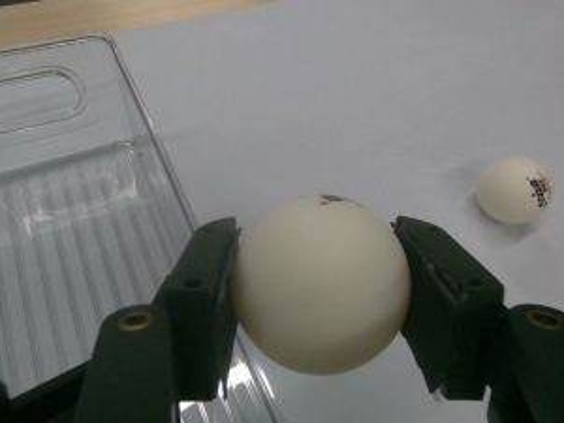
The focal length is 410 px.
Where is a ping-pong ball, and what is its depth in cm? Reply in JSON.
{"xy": [516, 183], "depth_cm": 22.4}
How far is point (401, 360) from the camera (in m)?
0.201
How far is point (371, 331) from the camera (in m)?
0.078
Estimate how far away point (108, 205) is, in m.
0.233
